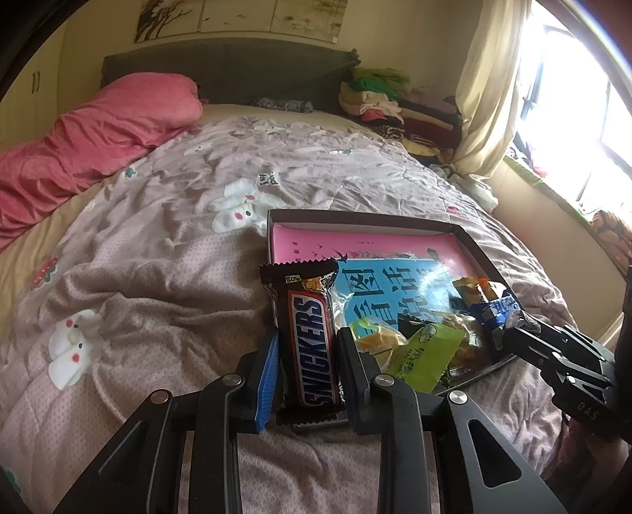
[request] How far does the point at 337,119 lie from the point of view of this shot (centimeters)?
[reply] Its depth is about 138.2 cm.
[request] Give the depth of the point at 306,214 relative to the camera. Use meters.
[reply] Close to 0.288 m.
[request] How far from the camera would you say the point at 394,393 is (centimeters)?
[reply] About 7.0 cm.
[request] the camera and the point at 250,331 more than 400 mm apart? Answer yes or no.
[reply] no
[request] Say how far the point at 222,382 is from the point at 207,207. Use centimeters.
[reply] It comes to 26.6 cm.
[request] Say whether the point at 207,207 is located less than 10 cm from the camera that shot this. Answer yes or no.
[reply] no
